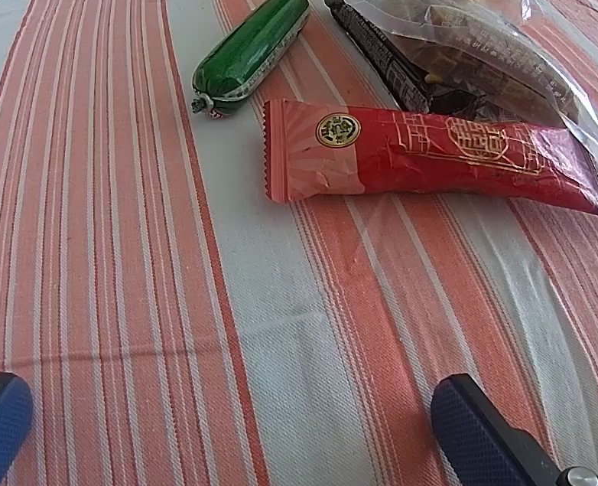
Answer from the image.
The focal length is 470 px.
[request] Locate a long dark wrapped bar with one point. (Use 'can't see it' if it's out of view.)
[reply] column 375, row 48
[request] At which pixel can you see an orange-and-white striped cloth, and how far away, in centimeters? (Use 'can't see it' if it's out of view.)
[reply] column 145, row 252, 13.4 centimetres
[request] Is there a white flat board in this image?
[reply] nope
